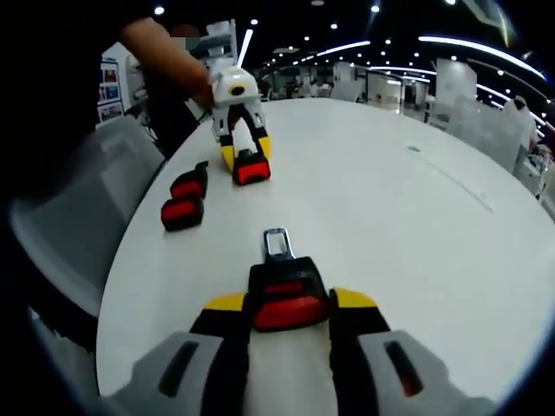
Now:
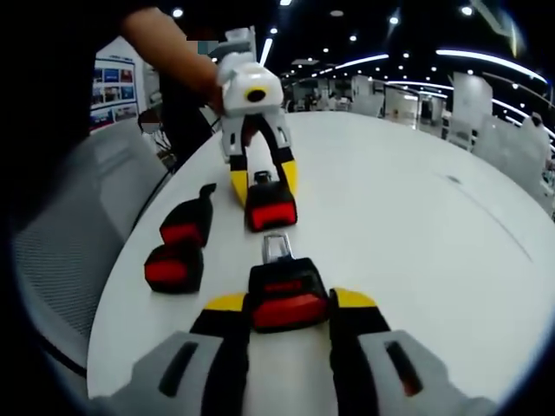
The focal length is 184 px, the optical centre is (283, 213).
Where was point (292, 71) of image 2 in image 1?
[273, 60]
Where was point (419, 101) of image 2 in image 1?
[402, 86]
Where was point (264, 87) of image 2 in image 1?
[244, 84]
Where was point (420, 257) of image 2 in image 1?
[367, 197]
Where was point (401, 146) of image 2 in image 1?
[371, 125]
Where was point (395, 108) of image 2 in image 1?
[377, 93]
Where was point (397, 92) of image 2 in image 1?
[380, 77]
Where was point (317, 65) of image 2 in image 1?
[298, 53]
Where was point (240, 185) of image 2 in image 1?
[228, 156]
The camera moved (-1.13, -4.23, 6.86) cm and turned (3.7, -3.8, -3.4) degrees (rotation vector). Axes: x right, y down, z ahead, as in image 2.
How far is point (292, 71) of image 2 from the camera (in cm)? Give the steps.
In image 1: (273, 60)
Lens distortion: too large to triangulate
Depth by eye ~ 462.4 cm
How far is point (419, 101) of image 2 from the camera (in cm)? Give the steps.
In image 1: (402, 86)
Lens distortion: too large to triangulate
Depth by eye ~ 358.3 cm
